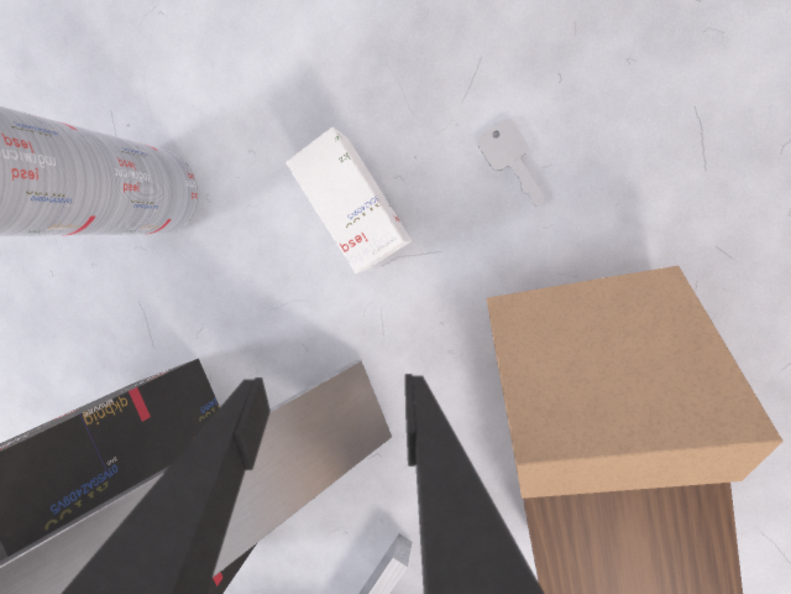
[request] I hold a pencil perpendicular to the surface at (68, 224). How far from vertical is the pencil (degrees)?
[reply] 90 deg
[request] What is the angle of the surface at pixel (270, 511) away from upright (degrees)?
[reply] 36 deg
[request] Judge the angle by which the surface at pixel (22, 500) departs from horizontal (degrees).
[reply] 90 deg
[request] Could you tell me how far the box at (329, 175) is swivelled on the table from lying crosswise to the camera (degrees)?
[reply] 57 deg
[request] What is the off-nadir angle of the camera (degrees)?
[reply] 13 deg
